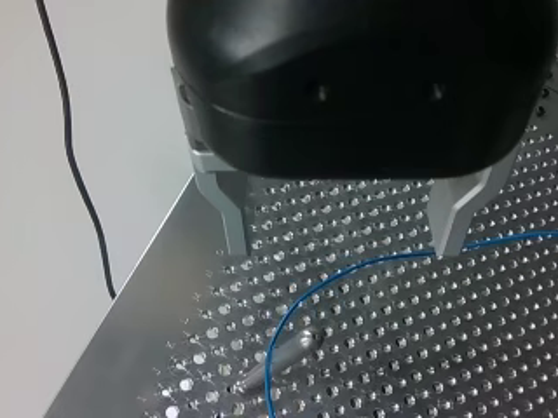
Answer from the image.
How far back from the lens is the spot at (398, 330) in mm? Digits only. 428
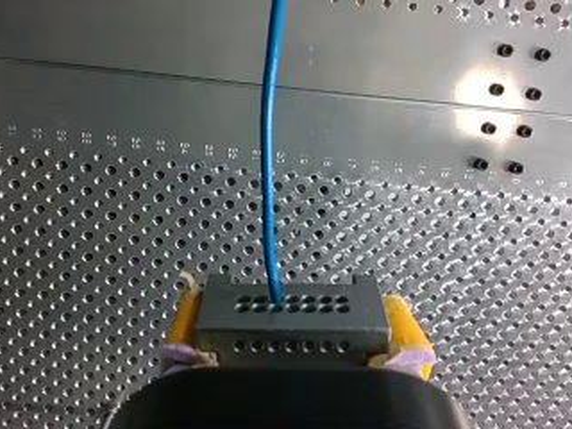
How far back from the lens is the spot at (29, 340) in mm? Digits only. 495
